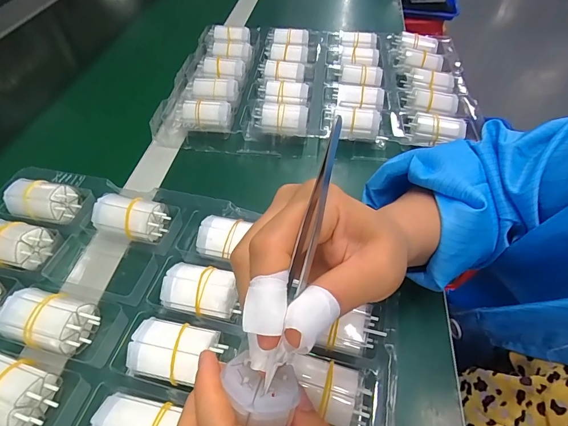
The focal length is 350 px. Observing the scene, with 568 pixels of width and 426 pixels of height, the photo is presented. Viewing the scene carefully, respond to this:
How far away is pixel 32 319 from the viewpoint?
25.4 cm

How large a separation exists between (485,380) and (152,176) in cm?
41.2

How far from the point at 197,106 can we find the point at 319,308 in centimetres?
35.0

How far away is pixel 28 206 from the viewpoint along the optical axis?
34.3 centimetres

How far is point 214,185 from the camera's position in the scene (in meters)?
0.465

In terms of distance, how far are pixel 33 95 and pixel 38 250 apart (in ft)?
5.260

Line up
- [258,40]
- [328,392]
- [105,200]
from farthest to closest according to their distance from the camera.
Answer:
[258,40] → [105,200] → [328,392]

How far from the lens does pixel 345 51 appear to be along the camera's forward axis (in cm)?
54.2

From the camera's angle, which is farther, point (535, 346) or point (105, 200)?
point (105, 200)

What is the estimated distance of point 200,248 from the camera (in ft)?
1.012

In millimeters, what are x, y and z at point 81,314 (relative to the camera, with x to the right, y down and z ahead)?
(-154, 77, 266)

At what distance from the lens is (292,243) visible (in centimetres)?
15.2

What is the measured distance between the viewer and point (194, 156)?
1.435 feet

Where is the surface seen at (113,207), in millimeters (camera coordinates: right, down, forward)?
(-158, -6, 324)

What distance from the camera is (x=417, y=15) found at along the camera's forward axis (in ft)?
4.390

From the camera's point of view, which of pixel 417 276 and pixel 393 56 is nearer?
pixel 417 276

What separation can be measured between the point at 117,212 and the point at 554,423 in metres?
0.360

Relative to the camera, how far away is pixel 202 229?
310 millimetres

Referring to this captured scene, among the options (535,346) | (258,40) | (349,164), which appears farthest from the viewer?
(258,40)

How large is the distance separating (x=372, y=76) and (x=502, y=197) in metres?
0.274

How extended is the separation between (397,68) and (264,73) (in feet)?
0.655

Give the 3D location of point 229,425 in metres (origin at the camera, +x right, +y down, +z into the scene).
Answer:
(-0.022, 0.087, 0.143)

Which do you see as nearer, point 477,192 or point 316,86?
point 477,192
